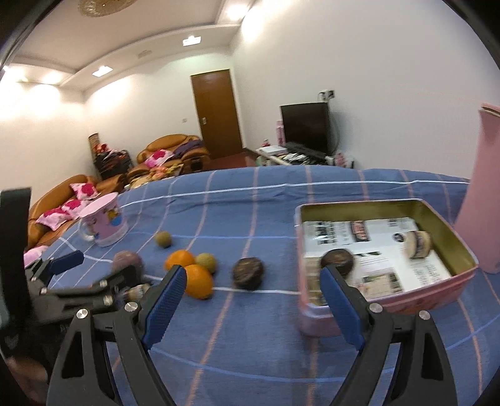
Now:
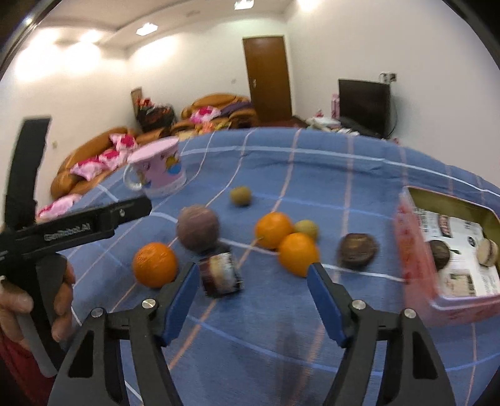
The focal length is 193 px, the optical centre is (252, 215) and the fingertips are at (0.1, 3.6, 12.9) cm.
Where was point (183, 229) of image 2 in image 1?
[114, 271]
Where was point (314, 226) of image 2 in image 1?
[210, 257]
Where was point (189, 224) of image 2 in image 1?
[117, 266]
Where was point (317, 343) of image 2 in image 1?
[208, 350]
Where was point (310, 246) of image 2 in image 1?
[204, 274]
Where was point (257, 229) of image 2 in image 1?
[165, 265]
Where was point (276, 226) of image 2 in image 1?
[180, 260]
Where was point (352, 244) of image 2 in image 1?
[240, 268]
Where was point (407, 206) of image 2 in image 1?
[296, 224]
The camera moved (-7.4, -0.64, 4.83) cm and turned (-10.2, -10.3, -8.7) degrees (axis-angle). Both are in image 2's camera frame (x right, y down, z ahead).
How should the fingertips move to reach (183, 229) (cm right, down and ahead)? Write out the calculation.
In image 1: (114, 271)
Lens distortion: too large to triangulate
Depth ≈ 17.3 cm
Right of the camera ≈ -6.4 cm
Down from the camera ≈ 1.3 cm
Offset = (right, down, depth) - fingertips = (-6.4, 1.3, 17.3) - (0.1, 3.6, 12.9) = (-6.5, -2.3, 4.4) cm
Between the fingers? no
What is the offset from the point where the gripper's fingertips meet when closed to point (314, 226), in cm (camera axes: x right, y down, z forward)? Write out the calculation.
In image 1: (210, 257)
Lens distortion: too large to triangulate
Depth ≈ 18.1 cm
Right of the camera ≈ 6.1 cm
Down from the camera ≈ 1.1 cm
Offset = (right, down, depth) - fingertips = (6.1, 1.1, 18.1) - (0.1, 3.6, 12.9) = (6.0, -2.5, 5.2) cm
Between the fingers? no
